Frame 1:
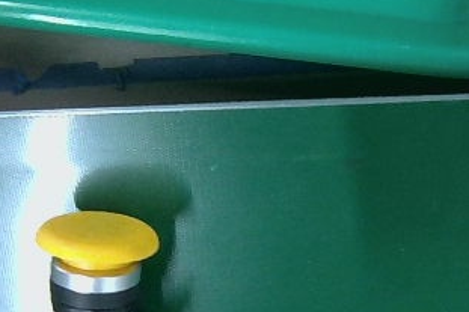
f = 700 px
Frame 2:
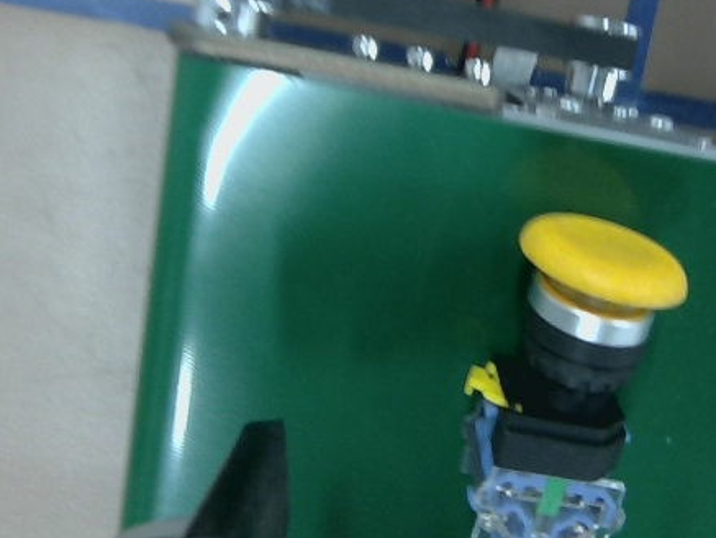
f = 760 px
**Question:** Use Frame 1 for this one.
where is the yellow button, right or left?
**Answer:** Left

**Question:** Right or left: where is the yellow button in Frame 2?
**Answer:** Right

